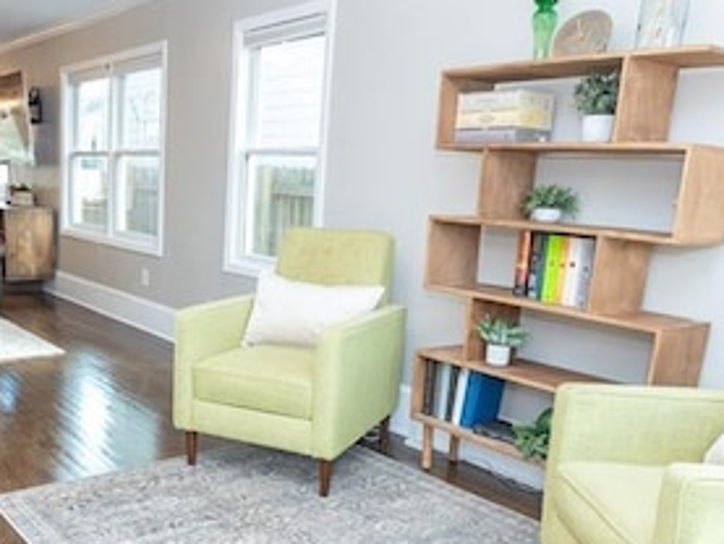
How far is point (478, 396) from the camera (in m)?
2.990
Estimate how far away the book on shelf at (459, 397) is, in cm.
299.6
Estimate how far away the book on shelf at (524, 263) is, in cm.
274.2
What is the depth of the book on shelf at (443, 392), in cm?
307.2
